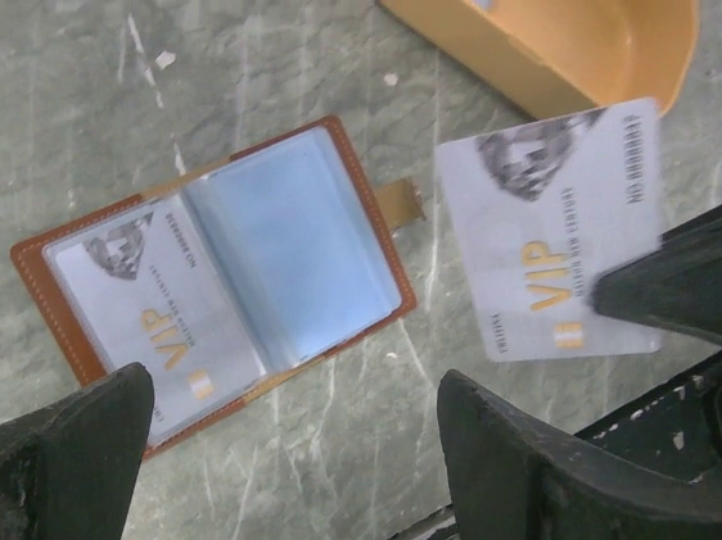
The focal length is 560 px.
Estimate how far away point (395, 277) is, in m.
0.278
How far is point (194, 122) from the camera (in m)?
0.250
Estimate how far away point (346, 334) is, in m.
0.261
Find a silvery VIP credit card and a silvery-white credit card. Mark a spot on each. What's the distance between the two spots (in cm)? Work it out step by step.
Silvery VIP credit card: pixel (134, 268), depth: about 23.1 cm
Silvery-white credit card: pixel (554, 180), depth: about 14.7 cm
Offset in the image plane: about 14.0 cm
Depth offset = 23.1 - 14.7 = 8.4 cm
Distance = sqrt(offset in the image plane^2 + depth offset^2) = sqrt(14.0^2 + 8.4^2) = 16.3 cm
